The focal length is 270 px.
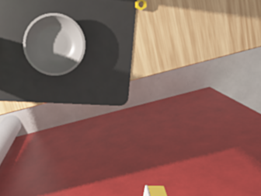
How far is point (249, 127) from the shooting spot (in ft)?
2.949

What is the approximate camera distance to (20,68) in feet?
1.175

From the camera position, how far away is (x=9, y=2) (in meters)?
0.331

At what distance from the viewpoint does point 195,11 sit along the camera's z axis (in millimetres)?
381

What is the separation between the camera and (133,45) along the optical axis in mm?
379

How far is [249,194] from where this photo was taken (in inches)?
24.98

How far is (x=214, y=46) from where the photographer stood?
400 millimetres

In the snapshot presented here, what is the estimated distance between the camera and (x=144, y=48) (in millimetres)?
383

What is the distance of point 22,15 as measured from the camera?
1.112 feet
